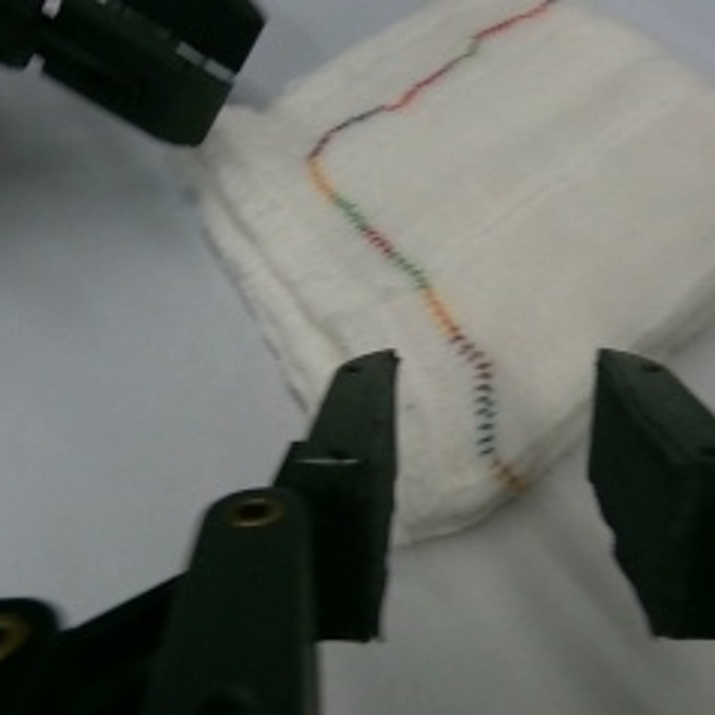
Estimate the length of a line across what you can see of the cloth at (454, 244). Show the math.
Actual size ≈ 13.4 cm
Endpoints: (283, 365), (696, 75)
Apparent size = sqrt((696 - 283)^2 + (365 - 75)^2) = 505 px
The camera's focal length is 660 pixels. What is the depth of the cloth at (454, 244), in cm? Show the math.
Distance = focal length * actual size / apparent size = 660 * 13.4 / 505 = 17.5 cm
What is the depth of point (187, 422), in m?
0.159
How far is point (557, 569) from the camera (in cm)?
13.3
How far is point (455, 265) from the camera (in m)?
0.160
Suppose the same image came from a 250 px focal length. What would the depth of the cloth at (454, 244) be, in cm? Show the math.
Distance = focal length * actual size / apparent size = 250 * 13.4 / 505 = 6.6 cm
